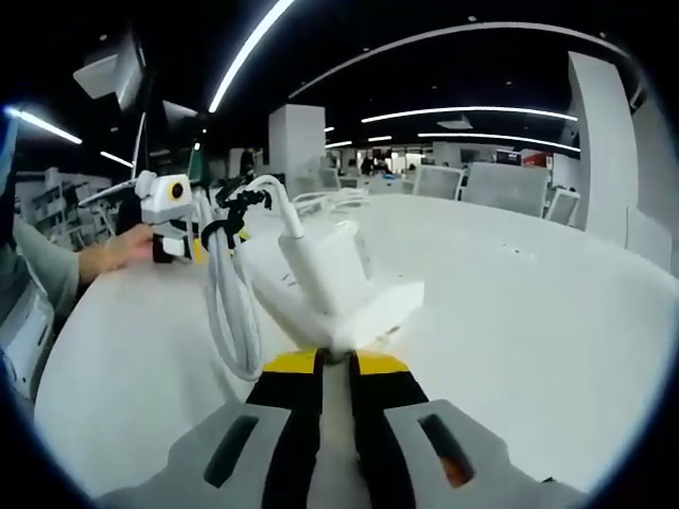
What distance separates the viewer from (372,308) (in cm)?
13.5

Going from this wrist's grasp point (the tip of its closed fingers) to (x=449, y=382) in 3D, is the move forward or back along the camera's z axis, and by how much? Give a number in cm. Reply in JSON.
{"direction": "back", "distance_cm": 2.8}

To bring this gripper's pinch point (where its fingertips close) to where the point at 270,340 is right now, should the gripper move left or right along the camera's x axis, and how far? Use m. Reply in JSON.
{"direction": "left", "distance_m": 0.059}

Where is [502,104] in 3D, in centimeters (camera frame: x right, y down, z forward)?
(301.1, -274.8, 259.1)

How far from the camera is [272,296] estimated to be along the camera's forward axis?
0.603ft

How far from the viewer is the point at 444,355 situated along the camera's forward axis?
12.0 cm

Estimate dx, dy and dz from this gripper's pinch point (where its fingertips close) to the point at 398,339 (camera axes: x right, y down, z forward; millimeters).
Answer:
(29, 2, 12)

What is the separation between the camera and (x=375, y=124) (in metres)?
4.578

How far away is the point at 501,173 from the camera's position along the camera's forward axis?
2.615 feet

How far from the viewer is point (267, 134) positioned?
489.3cm

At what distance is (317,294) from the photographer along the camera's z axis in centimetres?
12.5

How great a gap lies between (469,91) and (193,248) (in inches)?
177.86

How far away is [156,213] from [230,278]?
23.5 cm

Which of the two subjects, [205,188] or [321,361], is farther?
[205,188]

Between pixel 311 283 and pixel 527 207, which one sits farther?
pixel 527 207

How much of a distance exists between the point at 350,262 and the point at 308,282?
0.027m

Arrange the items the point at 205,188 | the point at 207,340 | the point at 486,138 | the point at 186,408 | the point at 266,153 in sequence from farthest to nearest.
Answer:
the point at 266,153
the point at 486,138
the point at 205,188
the point at 207,340
the point at 186,408

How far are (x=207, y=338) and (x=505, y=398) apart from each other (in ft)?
0.634

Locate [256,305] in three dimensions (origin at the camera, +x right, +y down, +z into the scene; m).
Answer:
(-0.074, 0.047, 0.190)

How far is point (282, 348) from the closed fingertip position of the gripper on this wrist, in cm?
4.9

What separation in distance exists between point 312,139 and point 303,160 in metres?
0.554

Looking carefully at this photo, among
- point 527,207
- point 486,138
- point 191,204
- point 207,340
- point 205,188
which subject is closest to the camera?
point 207,340

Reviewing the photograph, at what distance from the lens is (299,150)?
14.550ft

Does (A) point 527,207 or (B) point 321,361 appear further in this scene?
(A) point 527,207

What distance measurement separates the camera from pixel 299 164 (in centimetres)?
450.4

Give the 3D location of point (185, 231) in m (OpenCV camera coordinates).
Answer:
(-0.194, -0.028, 0.237)

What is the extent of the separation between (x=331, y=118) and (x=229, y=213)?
580.5cm
